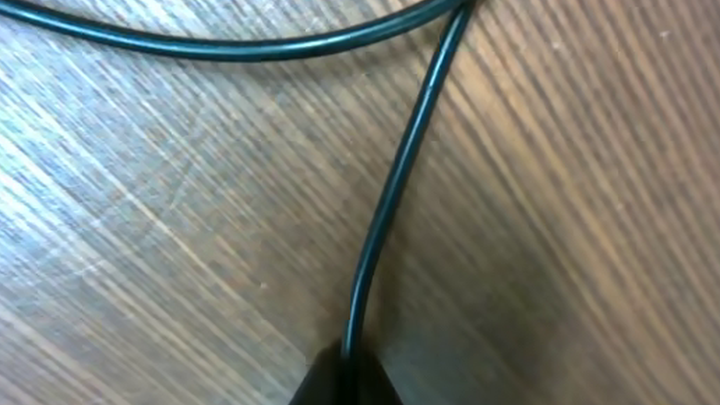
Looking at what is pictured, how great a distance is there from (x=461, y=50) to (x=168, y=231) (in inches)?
2.63

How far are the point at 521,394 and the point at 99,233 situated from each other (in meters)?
0.099

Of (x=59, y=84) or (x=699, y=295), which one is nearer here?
(x=59, y=84)

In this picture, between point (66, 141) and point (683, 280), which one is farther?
point (683, 280)

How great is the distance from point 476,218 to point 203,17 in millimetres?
65

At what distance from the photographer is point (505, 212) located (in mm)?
95

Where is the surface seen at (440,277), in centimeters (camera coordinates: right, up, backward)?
(1.7, -1.6, -9.7)

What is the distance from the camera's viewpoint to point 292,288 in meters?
0.094

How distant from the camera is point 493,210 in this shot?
95 mm

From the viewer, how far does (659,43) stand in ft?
0.297

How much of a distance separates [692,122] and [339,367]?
8.9cm

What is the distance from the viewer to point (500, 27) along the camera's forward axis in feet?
0.285

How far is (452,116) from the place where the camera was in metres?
0.090

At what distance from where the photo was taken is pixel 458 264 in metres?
0.097

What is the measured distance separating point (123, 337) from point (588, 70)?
10.9cm

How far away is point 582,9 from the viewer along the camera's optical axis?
88 millimetres

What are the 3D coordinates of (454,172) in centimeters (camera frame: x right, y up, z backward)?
(1.9, 0.6, -9.2)

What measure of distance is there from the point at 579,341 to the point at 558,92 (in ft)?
0.186

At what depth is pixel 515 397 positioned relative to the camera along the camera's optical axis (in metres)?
0.106

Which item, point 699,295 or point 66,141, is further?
point 699,295

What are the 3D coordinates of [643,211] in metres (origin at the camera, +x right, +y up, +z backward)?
(0.061, -0.002, -0.098)
